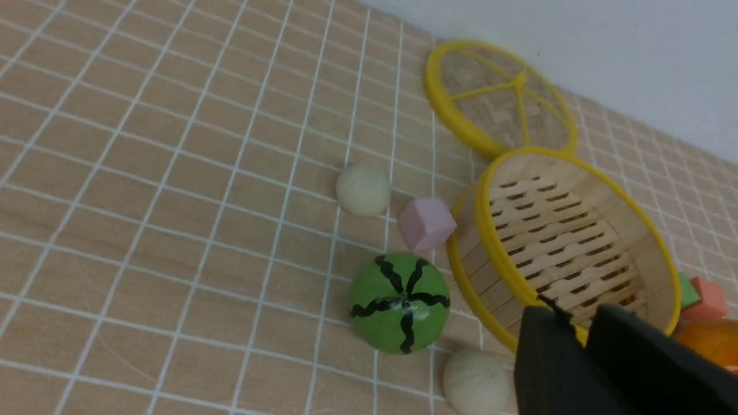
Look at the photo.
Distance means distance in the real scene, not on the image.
Say how far the spot at (112, 305) is from the spot at (435, 139). Tell me briefly.
Around 36.8 cm, point to point.
Distance of the spot at (31, 342) from camera < 80 cm? (Y/N)
Y.
Estimate depth: the spot at (105, 160). Tell me briefly.
About 40.3 cm.
What is the direct line distance between the spot at (31, 342) and the spot at (253, 246)? Answer in a sentence.
They're about 15.6 cm apart.
Report the depth value at the spot at (112, 305). Answer in a sentence.
That's 34.1 cm.
How much distance separates the camera from the spot at (253, 246)? Answer in a sentence.
The camera is 41.0 cm from the spot at (253, 246).
